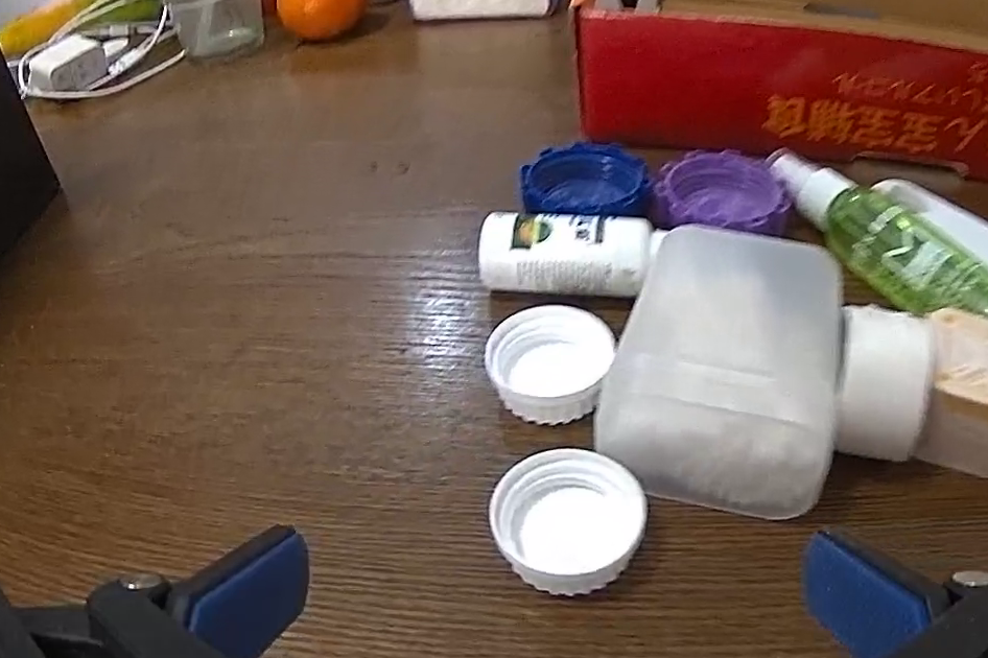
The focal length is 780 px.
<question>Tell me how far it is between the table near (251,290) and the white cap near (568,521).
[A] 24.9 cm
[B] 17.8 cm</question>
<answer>B</answer>
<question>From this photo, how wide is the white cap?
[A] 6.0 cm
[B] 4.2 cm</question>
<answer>B</answer>
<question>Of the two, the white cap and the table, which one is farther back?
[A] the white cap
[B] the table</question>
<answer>B</answer>
